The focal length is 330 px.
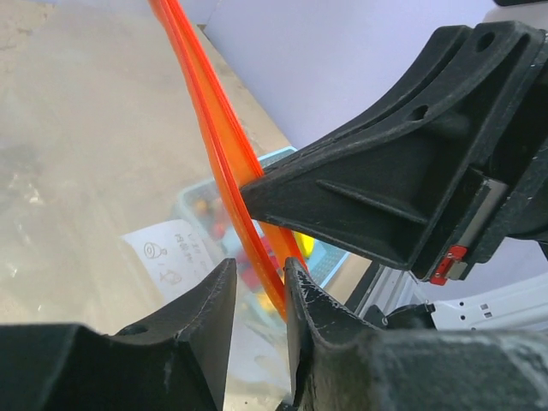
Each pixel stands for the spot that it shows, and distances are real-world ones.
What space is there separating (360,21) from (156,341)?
74.3 cm

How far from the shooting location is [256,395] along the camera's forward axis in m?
0.41

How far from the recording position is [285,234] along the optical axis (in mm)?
153

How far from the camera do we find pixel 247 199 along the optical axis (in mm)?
139

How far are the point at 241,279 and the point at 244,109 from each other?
0.42 metres

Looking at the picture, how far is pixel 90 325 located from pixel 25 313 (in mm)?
58

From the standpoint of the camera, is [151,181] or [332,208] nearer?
[332,208]

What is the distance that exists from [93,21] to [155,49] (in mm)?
110

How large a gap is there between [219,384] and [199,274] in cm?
36.6

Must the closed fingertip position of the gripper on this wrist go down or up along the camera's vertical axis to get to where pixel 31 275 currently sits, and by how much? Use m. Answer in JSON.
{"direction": "down", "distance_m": 0.042}

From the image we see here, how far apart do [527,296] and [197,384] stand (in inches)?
18.54

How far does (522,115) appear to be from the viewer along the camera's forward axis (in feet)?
0.39

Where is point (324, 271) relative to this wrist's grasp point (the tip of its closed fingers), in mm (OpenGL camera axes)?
(80, -74, -372)

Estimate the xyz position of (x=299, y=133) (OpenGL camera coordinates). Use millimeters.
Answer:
(51, 183, -812)

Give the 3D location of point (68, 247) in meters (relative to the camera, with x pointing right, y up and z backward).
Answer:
(-0.233, -0.044, -0.366)

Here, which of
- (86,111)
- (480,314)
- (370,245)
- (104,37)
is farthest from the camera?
(104,37)

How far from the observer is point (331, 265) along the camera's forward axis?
1.715 ft

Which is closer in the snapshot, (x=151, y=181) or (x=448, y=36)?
(x=448, y=36)

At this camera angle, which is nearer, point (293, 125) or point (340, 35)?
point (340, 35)

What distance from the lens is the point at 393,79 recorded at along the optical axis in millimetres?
662

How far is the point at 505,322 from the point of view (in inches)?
16.00

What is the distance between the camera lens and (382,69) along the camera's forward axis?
66.8 cm

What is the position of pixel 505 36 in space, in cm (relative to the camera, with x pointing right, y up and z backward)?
(7.7, 5.8, -11.1)

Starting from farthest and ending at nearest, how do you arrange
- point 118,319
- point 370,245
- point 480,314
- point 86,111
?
point 86,111
point 480,314
point 118,319
point 370,245

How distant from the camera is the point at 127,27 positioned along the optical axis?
0.63 m

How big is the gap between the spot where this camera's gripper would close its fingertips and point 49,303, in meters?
0.29

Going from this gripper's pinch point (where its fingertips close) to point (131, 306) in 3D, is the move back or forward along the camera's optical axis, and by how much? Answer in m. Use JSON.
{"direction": "forward", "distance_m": 0.227}
